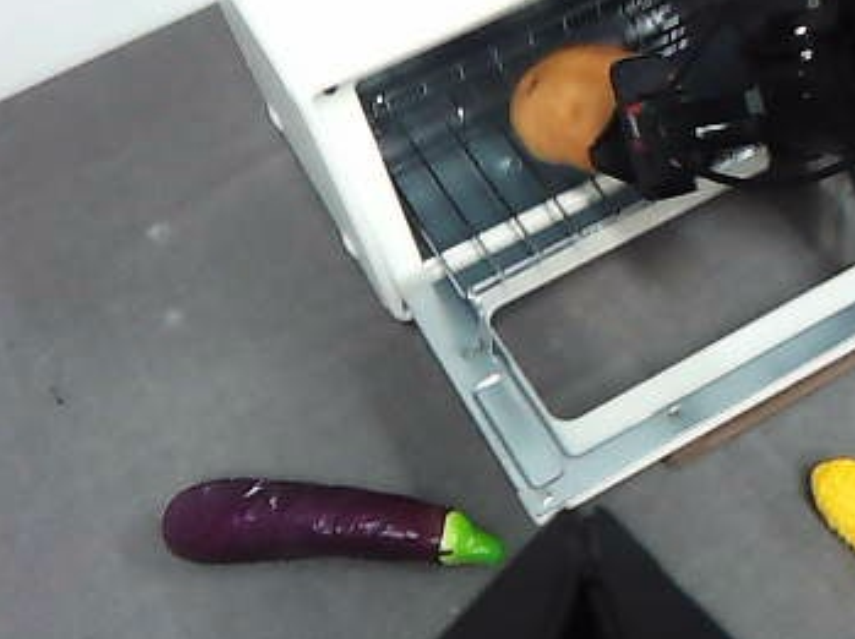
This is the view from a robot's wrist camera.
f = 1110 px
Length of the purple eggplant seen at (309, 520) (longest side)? approx. 6.3 inches
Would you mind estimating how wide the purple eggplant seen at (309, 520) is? approx. 1.4 inches
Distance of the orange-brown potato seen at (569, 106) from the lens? approx. 21.0 inches
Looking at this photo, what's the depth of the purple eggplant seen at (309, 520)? approx. 21.3 inches
